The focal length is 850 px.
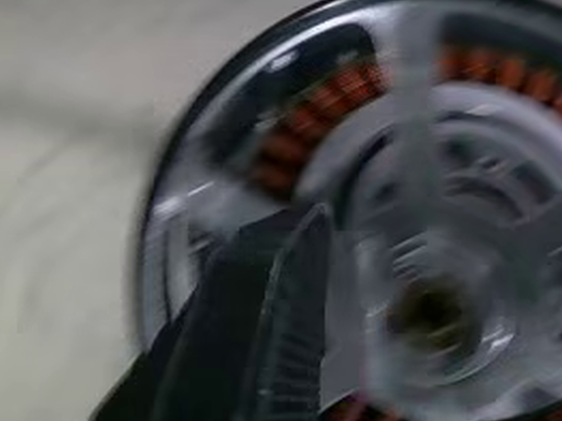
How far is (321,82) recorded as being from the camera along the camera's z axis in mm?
141

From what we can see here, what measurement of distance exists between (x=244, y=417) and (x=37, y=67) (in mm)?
119

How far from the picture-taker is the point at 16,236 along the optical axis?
15.8 centimetres

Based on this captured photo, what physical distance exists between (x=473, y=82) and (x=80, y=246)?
7.5 centimetres

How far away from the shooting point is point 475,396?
0.370ft

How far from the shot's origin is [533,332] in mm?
113

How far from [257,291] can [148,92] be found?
3.92 inches

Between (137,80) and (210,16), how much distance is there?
0.068 feet

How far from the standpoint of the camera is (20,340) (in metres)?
0.15

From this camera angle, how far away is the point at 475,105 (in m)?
0.14

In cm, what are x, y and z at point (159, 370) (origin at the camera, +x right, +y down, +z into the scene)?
(-0.9, 1.3, 7.1)

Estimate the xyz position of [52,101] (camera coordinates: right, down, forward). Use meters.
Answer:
(-0.042, -0.021, 0.167)

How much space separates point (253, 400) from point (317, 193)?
2.62 inches

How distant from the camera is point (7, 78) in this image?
168 mm

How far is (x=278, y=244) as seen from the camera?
8.3cm

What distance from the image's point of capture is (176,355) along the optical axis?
0.07 m

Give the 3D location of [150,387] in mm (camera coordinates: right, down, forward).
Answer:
(-10, 14, 70)
